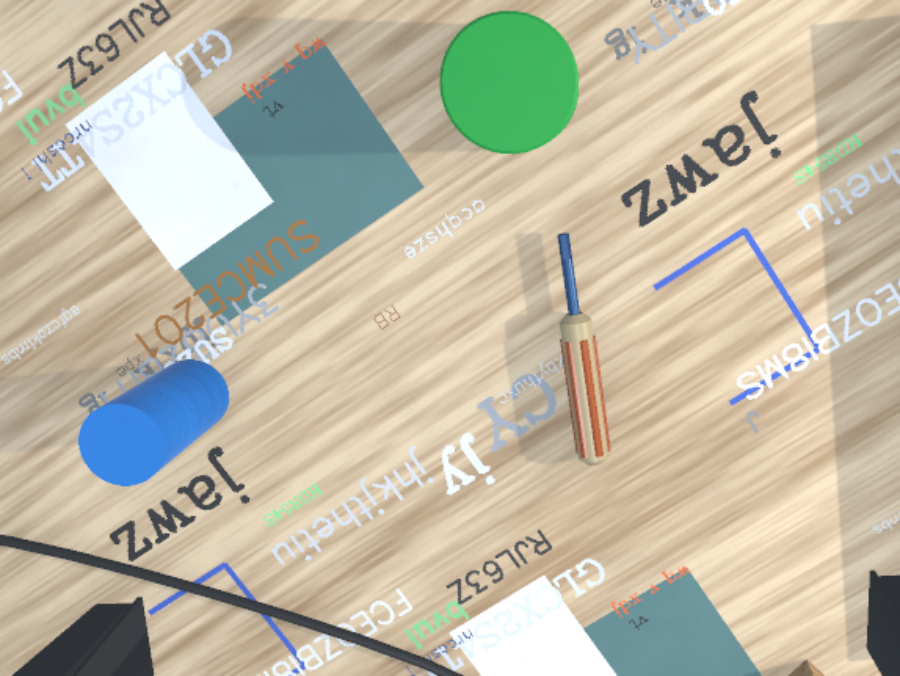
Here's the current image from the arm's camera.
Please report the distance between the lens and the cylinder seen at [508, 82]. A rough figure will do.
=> Approx. 30cm
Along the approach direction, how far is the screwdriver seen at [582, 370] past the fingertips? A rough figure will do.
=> Approx. 22cm
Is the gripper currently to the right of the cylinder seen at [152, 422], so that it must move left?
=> Yes
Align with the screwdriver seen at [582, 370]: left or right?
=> Right
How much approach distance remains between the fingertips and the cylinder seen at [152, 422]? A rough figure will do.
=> Approx. 18cm
